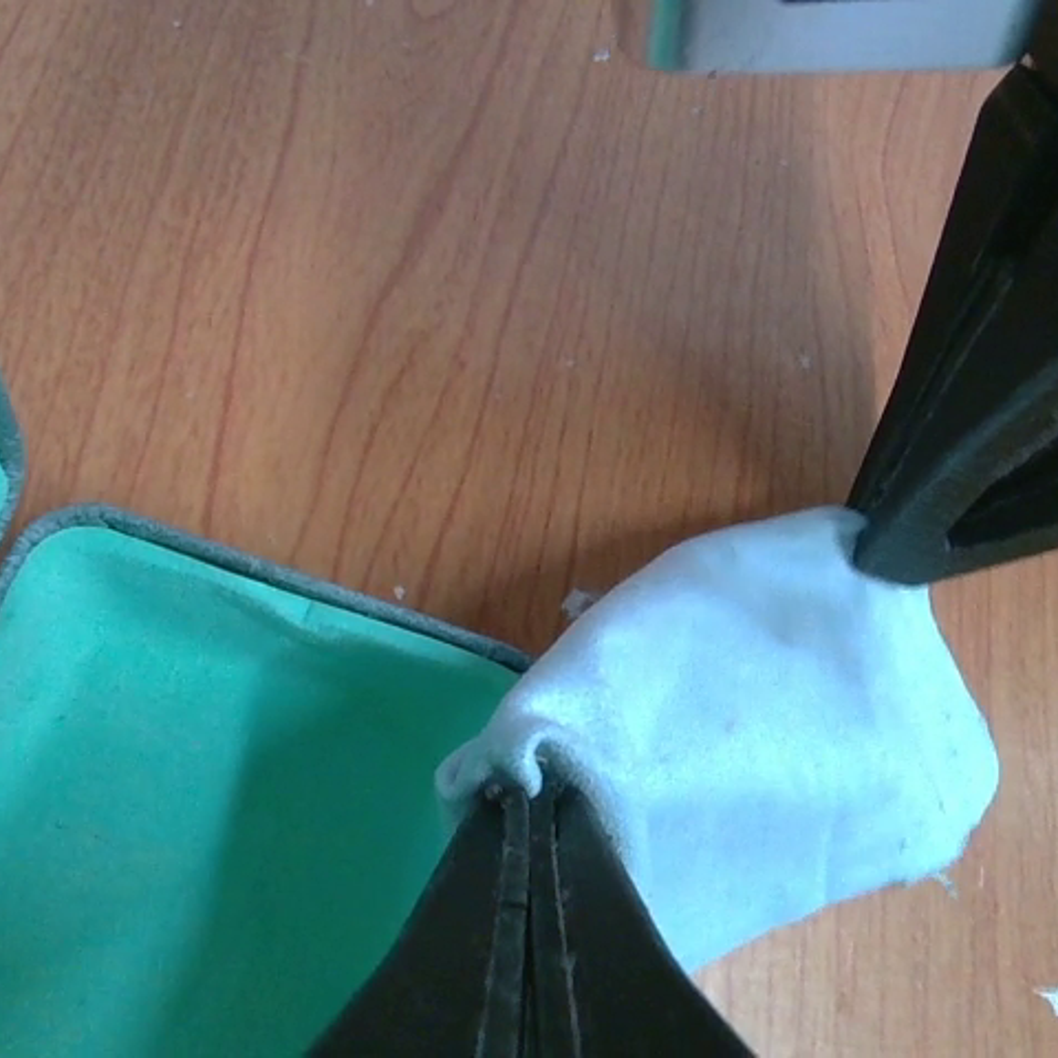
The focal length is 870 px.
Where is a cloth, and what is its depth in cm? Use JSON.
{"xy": [759, 710], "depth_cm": 12.4}
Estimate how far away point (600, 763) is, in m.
0.099
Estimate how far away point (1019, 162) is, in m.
0.113
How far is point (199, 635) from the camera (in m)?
0.106
